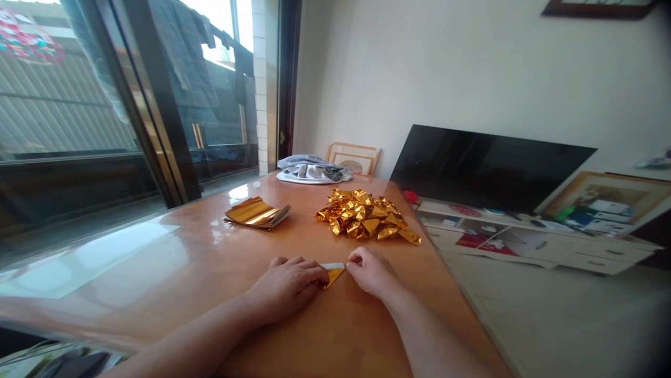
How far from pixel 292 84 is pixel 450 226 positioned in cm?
197.9

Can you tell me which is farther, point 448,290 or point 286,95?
point 286,95

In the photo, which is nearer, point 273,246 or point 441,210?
point 273,246

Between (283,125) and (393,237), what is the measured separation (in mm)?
1340

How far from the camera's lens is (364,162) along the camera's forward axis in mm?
1633

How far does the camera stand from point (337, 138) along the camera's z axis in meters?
1.80

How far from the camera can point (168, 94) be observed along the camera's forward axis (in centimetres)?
59.2

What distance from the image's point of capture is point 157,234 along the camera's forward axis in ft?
1.34

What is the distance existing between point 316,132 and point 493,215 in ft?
6.22

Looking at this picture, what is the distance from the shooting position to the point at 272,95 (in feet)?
4.07

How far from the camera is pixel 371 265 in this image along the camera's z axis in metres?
0.30

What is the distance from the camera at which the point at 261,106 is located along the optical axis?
1361 mm

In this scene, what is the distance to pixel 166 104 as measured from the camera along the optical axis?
1.971 ft

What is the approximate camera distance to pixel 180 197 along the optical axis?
78.2 centimetres

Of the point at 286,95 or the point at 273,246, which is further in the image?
the point at 286,95

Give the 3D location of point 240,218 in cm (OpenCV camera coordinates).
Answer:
(-27.1, 11.1, 48.2)

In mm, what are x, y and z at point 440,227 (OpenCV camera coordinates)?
(940, 453, 1483)

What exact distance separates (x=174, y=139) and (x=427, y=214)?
1.81m

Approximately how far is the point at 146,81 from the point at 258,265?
80.5 centimetres

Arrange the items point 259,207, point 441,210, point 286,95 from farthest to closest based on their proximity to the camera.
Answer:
point 441,210 > point 286,95 > point 259,207

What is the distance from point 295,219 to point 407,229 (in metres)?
0.35

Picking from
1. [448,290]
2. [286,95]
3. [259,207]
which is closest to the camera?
[448,290]

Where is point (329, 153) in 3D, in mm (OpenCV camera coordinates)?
(-61, -456, 1690)
